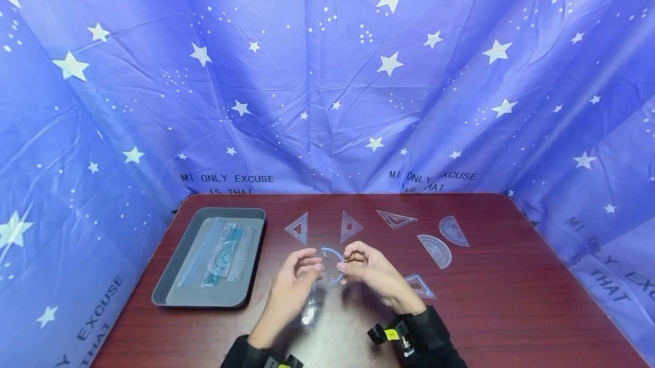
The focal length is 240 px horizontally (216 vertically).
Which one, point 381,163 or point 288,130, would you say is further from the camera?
point 381,163

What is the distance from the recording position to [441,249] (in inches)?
23.94

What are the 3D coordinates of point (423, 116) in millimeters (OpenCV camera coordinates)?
(242, -184, 591)

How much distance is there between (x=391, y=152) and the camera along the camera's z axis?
26.27 inches

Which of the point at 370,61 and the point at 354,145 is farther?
the point at 354,145

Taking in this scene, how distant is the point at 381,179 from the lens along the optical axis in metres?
0.733

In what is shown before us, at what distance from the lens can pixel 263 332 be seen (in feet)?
1.133

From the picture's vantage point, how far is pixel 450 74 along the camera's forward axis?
51.7 centimetres

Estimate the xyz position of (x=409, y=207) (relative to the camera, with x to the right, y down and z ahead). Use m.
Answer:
(0.256, 0.082, 0.729)

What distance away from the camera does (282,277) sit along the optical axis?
0.389m

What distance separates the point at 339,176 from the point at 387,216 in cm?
18.4

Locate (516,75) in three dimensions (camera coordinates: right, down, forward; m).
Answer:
(0.388, -0.242, 0.488)

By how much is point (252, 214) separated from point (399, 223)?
0.413 metres

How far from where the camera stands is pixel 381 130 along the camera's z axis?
1.994ft

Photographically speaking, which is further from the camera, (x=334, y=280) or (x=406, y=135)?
(x=406, y=135)

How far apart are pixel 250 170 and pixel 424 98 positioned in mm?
494

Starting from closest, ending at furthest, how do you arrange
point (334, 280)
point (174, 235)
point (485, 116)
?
1. point (334, 280)
2. point (485, 116)
3. point (174, 235)

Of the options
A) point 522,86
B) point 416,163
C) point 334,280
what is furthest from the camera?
point 416,163

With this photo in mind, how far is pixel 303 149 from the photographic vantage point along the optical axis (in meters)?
0.633

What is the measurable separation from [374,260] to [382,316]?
161 mm

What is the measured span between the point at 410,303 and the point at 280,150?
0.480 m

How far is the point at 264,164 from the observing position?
0.684 metres

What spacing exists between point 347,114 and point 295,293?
0.440 m
